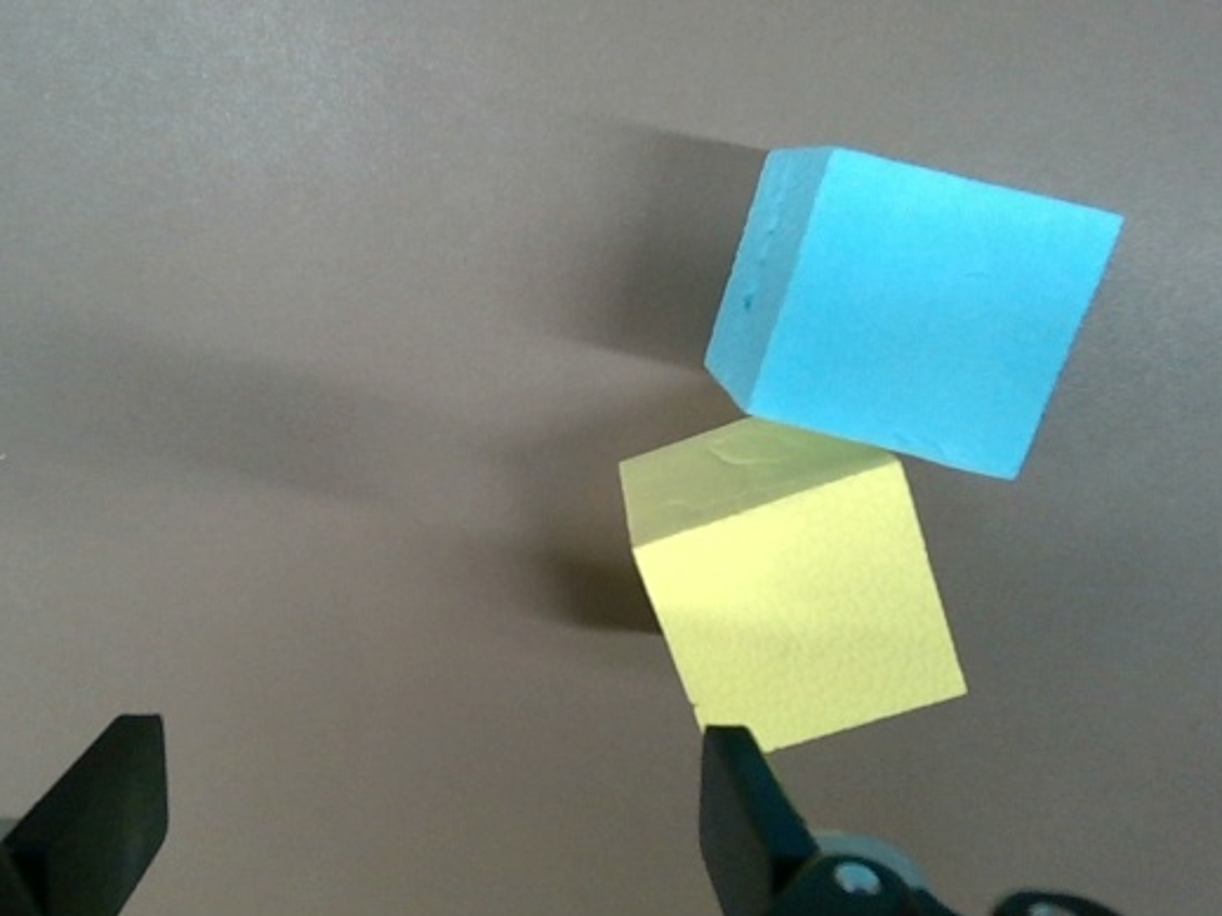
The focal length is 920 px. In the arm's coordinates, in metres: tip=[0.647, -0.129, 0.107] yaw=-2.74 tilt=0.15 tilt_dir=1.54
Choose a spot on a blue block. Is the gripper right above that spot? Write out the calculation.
Blue block: at (905, 302)
Going straight down, the gripper lands at: (481, 548)
Offset right in the picture: about 0.094 m
Offset up in the picture: about 0.078 m
Picture right, in the arm's axes = (cos(yaw), sin(yaw)) = (cos(-2.74), sin(-2.74)) = (-0.920, -0.391)
Picture up, in the arm's axes = (-sin(yaw), cos(yaw)) = (0.391, -0.920)
Move = offset right * picture right + offset up * picture up = 0.094 * (-0.920, -0.391) + 0.078 * (0.391, -0.920) = (-0.056, -0.109) m
New position = tip + move = (0.647, -0.129) + (-0.056, -0.109) = (0.591, -0.238) m
Length of the move = sqrt((-0.056)^2 + (-0.109)^2) = 0.123 m
Lined up (within 0.02 m)? 0.123 >= 0.02, so no
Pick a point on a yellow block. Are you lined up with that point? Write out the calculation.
Yellow block: at (775, 533)
Going straight down, the gripper lands at: (481, 548)
Offset right in the picture: about 0.070 m
Offset up in the picture: about 0.028 m
Picture right, in the arm's axes = (cos(yaw), sin(yaw)) = (cos(-2.74), sin(-2.74)) = (-0.920, -0.391)
Picture up, in the arm's axes = (-sin(yaw), cos(yaw)) = (0.391, -0.920)
Move = offset right * picture right + offset up * picture up = 0.070 * (-0.920, -0.391) + 0.028 * (0.391, -0.920) = (-0.053, -0.053) m
New position = tip + move = (0.647, -0.129) + (-0.053, -0.053) = (0.594, -0.182) m
Length of the move = sqrt((-0.053)^2 + (-0.053)^2) = 0.075 m
Lined up (within 0.02 m)? 0.075 >= 0.02, so no
